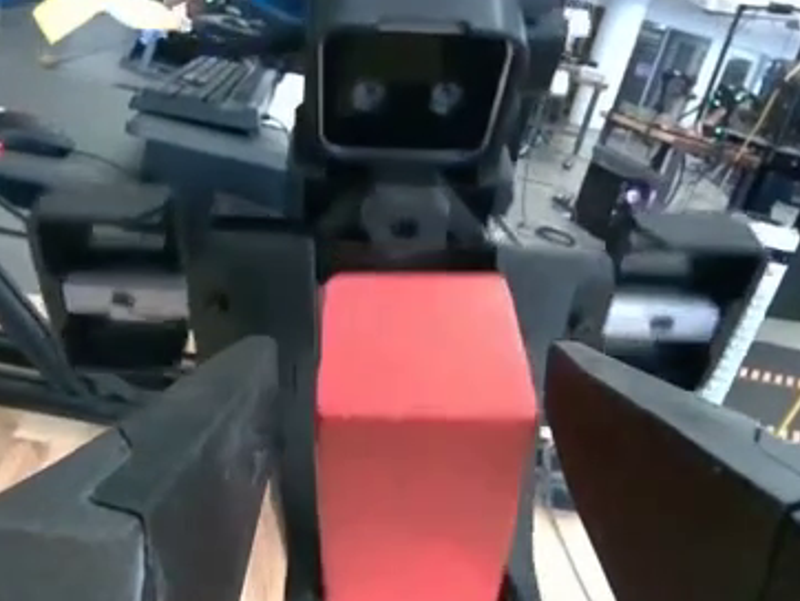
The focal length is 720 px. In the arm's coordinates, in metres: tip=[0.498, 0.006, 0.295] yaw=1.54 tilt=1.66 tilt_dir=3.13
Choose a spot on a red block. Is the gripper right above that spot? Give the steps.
Red block: pixel (425, 398)
Spot straight below the gripper: (426, 363)
Error right in the image ~ -0.001 m
Error up in the image ~ -0.013 m
Image right, in the arm's axes = (cos(yaw), sin(yaw)) = (cos(1.54), sin(1.54)) = (0.031, 1.000)
Image up, in the arm's axes = (-sin(yaw), cos(yaw)) = (-1.000, 0.031)
Move = error right * image right + error up * image up = -0.001 * (0.031, 1.000) + (-0.013) * (-1.000, 0.031) = (0.013, -0.001) m
Goal = tip + move = (0.498, 0.006) + (0.013, -0.001) = (0.511, 0.005) m
Distance to move = sqrt(0.013**2 + (-0.001)**2) = 0.013 m
Lined up (within 0.02 m)? 0.013 < 0.02, so yes
